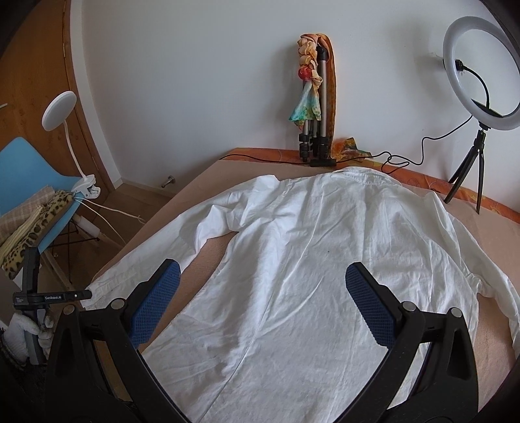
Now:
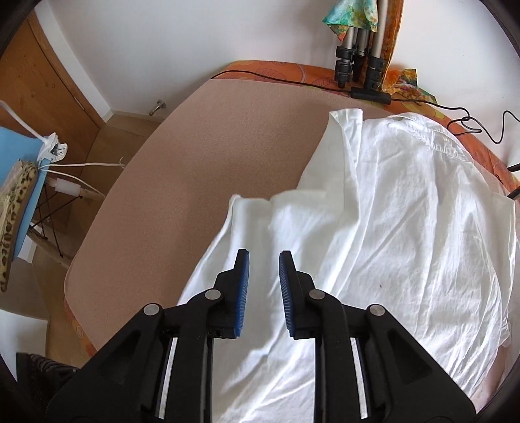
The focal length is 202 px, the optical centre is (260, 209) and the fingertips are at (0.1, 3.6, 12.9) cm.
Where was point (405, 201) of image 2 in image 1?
[340, 212]
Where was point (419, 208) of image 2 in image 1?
[350, 213]
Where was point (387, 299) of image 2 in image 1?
[334, 256]
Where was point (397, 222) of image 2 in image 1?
[336, 222]
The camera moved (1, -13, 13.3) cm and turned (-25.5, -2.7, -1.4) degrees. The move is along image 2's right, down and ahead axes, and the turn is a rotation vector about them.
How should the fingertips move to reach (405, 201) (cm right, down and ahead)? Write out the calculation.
Match in image 1: (340, 212)
Lens distortion: large, but it mostly cancels out here
With the camera's turn undone = (340, 212) rotated by (25.5, 2.7, 1.4) degrees = (361, 118)
Shift in y = 118 - 201 = -83 px
Pixels from centre = 118 - 209 = -91 px
Depth = (focal length * move down - pixels from centre * move ahead) / shift = (202 * (-13) - (-91) * 13.3) / (-83) = (-2626 - (-1210.3)) / (-83) = -1415.7 / (-83) = 17.1 cm
Right of the camera: about 15.1 cm
Down from the camera: about -0.8 cm
From the fingertips = (right, down, depth) - fingertips = (15.1, -0.8, 17.1) - (0.1, 3.6, 12.9) = (15.0, -4.4, 4.2) cm
Between the fingers? no
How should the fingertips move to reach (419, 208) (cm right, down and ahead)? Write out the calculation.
Match in image 1: (350, 213)
Lens distortion: large, but it mostly cancels out here
With the camera's turn undone = (350, 213) rotated by (25.5, 2.7, 1.4) degrees = (372, 119)
Shift in y = 119 - 208 = -89 px
Pixels from centre = 119 - 209 = -90 px
Depth = (focal length * move down - pixels from centre * move ahead) / shift = (202 * (-13) - (-90) * 13.3) / (-89) = (-2626 - (-1197)) / (-89) = -1429 / (-89) = 16.1 cm
Right of the camera: about 16.5 cm
Down from the camera: about -0.1 cm
From the fingertips = (right, down, depth) - fingertips = (16.5, -0.1, 16.1) - (0.1, 3.6, 12.9) = (16.4, -3.7, 3.2) cm
Between the fingers? no
